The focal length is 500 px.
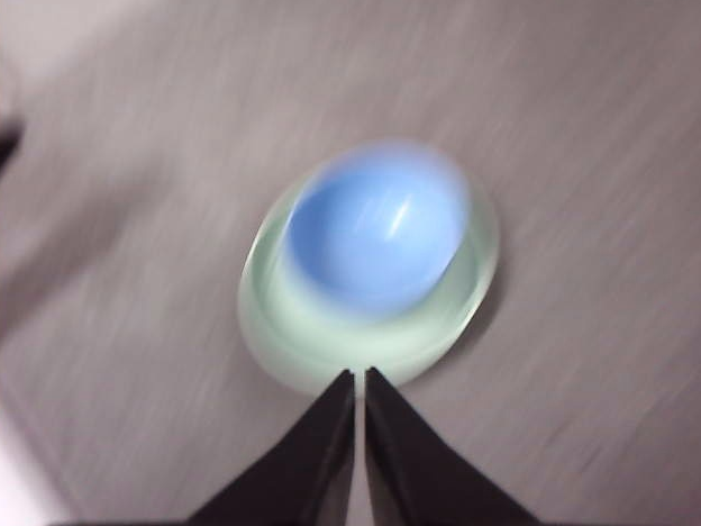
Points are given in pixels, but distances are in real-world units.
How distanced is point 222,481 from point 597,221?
0.344 metres

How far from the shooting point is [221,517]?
68 millimetres

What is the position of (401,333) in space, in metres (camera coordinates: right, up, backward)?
(0.039, -0.053, -0.381)

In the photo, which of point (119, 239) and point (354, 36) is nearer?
point (119, 239)

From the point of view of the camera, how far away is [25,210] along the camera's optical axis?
0.559 meters

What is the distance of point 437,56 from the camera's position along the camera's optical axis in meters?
0.557

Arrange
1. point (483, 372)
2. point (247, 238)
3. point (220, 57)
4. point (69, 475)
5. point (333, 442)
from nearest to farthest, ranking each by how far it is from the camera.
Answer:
point (333, 442)
point (483, 372)
point (69, 475)
point (247, 238)
point (220, 57)

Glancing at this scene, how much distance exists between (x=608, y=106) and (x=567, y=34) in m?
0.114

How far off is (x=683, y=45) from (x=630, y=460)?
1.346ft

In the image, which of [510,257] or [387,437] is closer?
[387,437]

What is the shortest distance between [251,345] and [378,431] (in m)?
0.331

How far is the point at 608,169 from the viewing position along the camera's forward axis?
0.431 metres

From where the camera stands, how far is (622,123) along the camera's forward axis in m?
0.456

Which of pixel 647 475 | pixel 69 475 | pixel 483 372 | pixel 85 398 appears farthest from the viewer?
pixel 85 398

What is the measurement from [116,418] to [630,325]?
0.389 meters

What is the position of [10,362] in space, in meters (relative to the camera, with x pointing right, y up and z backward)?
(-0.299, -0.088, -0.451)

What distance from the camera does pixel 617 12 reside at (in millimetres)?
533

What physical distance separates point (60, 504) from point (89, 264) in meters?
0.218

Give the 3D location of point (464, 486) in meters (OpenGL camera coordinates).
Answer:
(0.017, -0.032, -0.073)

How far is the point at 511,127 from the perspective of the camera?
0.482m

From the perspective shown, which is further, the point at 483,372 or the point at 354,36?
the point at 354,36

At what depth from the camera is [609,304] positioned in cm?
36.3

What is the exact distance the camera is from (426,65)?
55.3 cm
